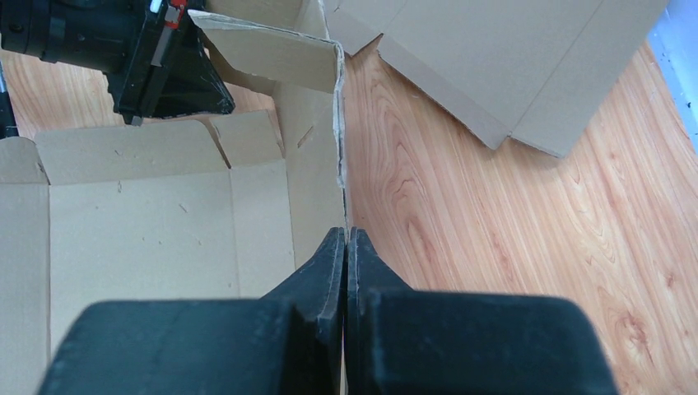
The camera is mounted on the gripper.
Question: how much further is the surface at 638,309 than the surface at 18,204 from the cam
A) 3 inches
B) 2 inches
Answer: B

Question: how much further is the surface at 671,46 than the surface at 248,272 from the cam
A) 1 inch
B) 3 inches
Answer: B

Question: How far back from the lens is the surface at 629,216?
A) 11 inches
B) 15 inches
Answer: B

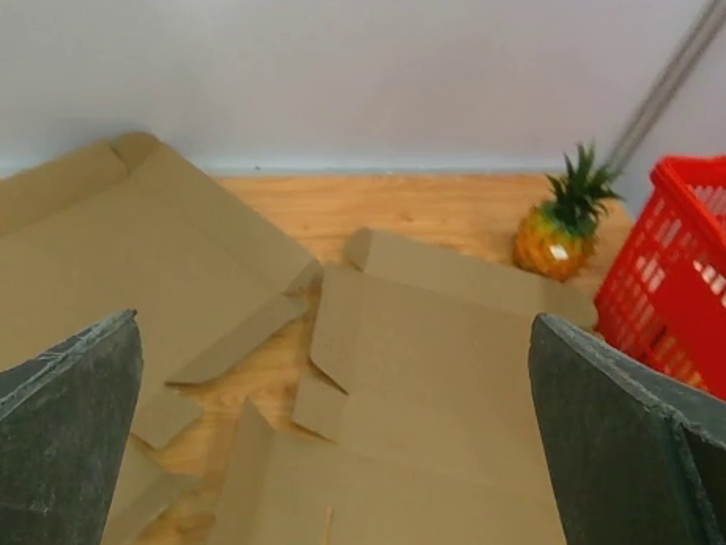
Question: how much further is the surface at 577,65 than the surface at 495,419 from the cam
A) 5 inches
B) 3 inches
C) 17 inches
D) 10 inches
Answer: D

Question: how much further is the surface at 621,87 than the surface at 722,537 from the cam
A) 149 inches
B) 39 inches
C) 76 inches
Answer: B

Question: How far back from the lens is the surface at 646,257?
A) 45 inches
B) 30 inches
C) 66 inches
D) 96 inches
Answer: B

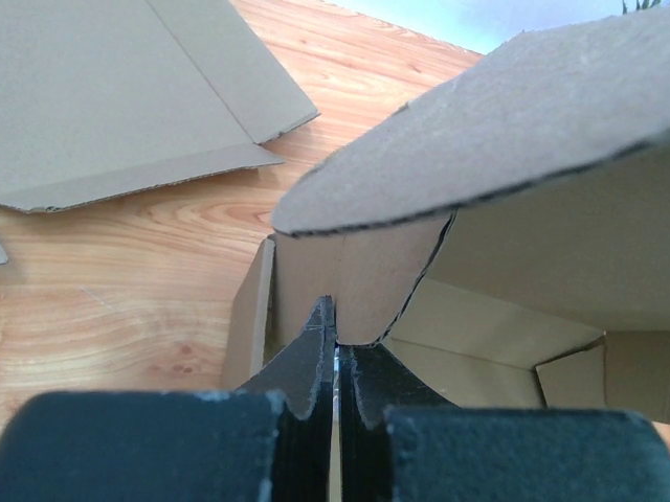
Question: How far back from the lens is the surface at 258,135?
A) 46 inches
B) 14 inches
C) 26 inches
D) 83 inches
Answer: B

